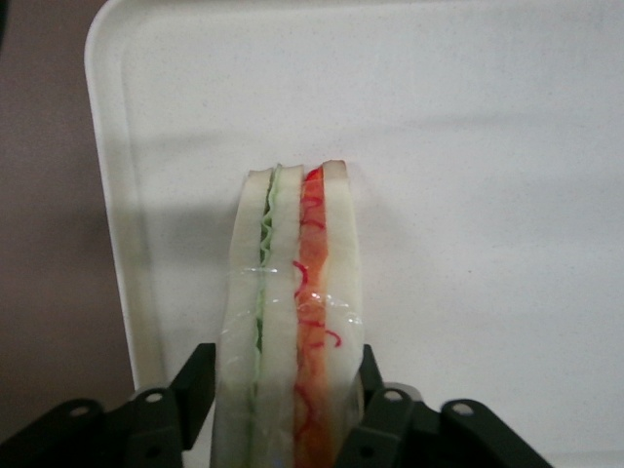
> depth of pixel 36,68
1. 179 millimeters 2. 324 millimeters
1
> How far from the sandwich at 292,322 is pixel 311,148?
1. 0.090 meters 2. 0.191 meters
1
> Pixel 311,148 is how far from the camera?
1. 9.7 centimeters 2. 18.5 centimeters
2
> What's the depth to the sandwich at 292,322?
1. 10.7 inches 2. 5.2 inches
2
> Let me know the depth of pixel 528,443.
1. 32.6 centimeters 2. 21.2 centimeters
2
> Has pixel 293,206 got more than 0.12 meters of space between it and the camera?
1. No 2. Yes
2
